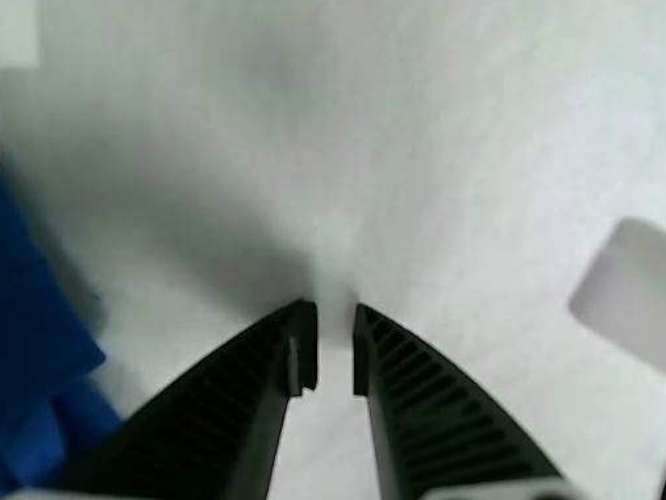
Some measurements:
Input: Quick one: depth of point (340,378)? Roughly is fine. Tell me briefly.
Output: The camera sees point (340,378) at a depth of 15 centimeters.
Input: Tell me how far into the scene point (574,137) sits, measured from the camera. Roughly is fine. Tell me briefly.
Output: Looking through the camera, point (574,137) is about 12 centimeters away.
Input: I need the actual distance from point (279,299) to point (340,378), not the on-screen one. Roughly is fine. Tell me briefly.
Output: A string stretched from point (279,299) to point (340,378) would measure 3 centimeters.
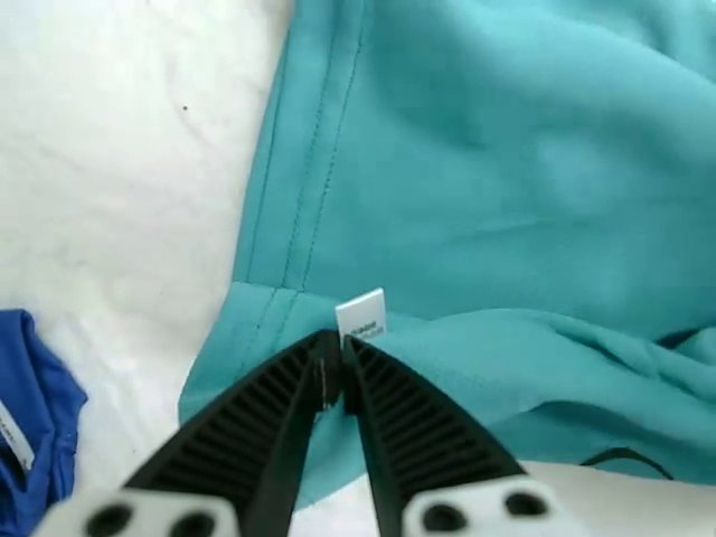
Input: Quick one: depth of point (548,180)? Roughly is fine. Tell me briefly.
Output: The camera sees point (548,180) at a depth of 15 centimeters.
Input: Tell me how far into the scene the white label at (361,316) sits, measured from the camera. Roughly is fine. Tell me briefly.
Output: Looking through the camera, the white label at (361,316) is about 16 centimeters away.
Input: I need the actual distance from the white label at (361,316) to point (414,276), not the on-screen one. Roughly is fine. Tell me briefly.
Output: A string stretched from the white label at (361,316) to point (414,276) would measure 2 centimeters.
